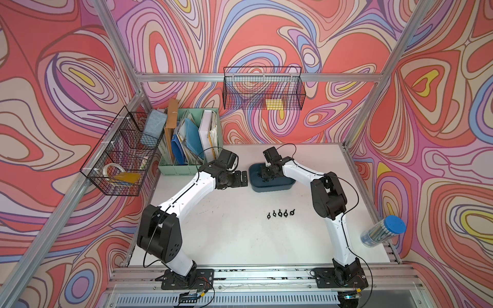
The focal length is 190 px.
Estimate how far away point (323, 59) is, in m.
0.88
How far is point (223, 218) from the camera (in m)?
0.92
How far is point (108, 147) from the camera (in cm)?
70.1
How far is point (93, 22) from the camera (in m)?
0.71
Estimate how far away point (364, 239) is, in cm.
83.0
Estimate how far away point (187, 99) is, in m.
1.02
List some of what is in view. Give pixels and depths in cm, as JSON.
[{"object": "aluminium base rail", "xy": [232, 287], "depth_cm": 73.5}, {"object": "grey blue sponge pad", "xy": [157, 119], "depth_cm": 82.2}, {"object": "white tape roll", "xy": [122, 170], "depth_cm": 74.7}, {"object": "blue folder", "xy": [193, 143], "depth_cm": 97.0}, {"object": "yellow card in basket", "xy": [131, 177], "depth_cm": 68.8}, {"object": "yellow sticky note pad", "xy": [272, 106], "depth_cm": 84.5}]
